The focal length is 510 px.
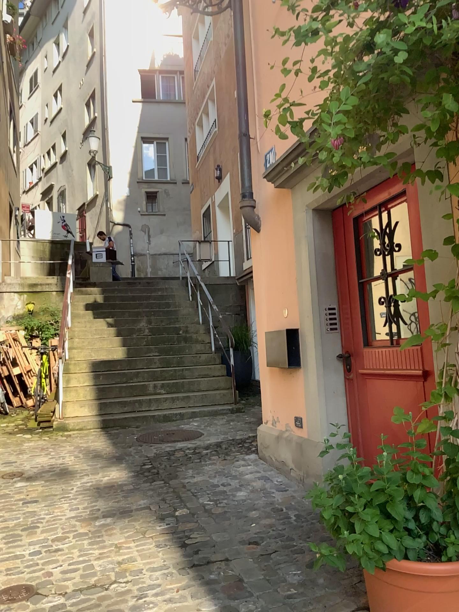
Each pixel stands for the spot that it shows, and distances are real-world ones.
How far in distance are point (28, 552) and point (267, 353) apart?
2132mm

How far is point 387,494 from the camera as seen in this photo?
1.78 metres

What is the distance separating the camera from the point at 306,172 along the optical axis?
3.38 m

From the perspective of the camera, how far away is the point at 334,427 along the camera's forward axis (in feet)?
7.29

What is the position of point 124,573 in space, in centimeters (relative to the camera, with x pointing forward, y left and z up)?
(249, 52, -132)

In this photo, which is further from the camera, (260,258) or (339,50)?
(260,258)

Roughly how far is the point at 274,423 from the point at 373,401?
1.18 metres

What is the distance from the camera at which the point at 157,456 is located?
4555 millimetres

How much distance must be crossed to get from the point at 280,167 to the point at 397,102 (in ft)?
4.91

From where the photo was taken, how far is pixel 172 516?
10.4ft

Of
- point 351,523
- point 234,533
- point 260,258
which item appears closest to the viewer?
point 351,523

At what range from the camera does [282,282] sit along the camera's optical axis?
165 inches

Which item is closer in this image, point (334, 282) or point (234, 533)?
point (234, 533)

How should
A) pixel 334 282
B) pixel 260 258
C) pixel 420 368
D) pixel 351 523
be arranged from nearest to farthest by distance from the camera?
pixel 351 523 → pixel 420 368 → pixel 334 282 → pixel 260 258

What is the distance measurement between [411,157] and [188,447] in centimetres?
355

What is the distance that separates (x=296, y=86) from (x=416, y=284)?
154 centimetres

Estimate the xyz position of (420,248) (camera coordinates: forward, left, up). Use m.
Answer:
(2.37, -0.89, 0.26)

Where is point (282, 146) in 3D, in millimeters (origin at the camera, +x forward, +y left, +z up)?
(3695, -376, 1153)

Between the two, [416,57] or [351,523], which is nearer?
[416,57]

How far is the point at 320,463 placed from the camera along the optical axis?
322 cm

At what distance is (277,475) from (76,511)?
1.45m

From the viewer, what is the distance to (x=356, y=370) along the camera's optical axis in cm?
336

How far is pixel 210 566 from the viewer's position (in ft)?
8.18
